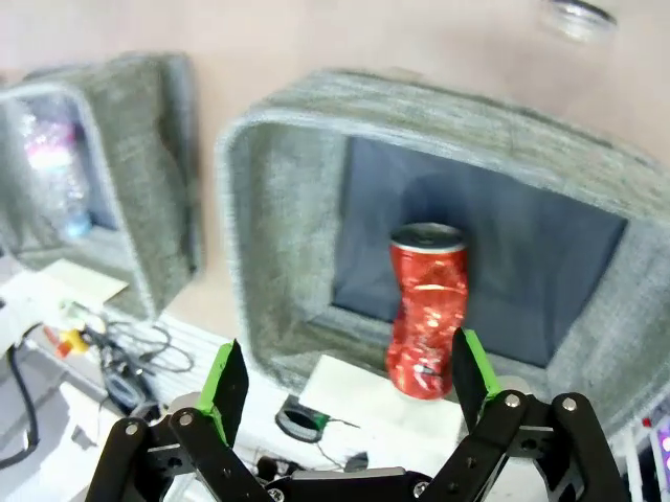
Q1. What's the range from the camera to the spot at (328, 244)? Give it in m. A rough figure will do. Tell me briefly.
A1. Looks like 0.30 m.

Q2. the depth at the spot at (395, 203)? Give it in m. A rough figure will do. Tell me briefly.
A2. 0.27 m, roughly.

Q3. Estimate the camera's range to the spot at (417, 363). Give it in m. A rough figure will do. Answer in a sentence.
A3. I'd say 0.27 m.

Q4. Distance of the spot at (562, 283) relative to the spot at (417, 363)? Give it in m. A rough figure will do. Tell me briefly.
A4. About 0.13 m.

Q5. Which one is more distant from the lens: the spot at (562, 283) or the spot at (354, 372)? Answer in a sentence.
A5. The more distant is the spot at (354, 372).

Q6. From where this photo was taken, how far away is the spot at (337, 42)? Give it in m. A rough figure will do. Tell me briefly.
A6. Somewhere near 0.23 m.

